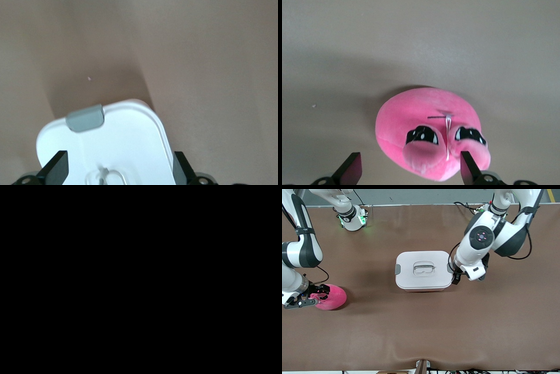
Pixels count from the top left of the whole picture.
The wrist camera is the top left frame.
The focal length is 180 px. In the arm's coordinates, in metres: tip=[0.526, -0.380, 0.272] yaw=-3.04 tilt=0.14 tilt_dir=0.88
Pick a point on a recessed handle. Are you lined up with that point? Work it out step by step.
Recessed handle: at (112, 183)
Where the gripper would land: (133, 118)
Gap right in the image ≈ -0.041 m
Gap up in the image ≈ -0.127 m
Image right, in the arm's axes = (cos(yaw), sin(yaw)) = (cos(-3.04), sin(-3.04)) = (-0.995, -0.101)
Image up, in the arm's axes = (-sin(yaw), cos(yaw)) = (0.101, -0.995)
Move = gap right × image right + gap up × image up = -0.041 × (-0.995, -0.101) + (-0.127) × (0.101, -0.995) = (0.028, 0.131) m
New position = tip + move = (0.526, -0.380) + (0.028, 0.131) = (0.554, -0.249) m
Length of the move = √(0.028² + 0.131²) = 0.134 m
Lined up (within 0.02 m)? 0.134 ≥ 0.02, so no
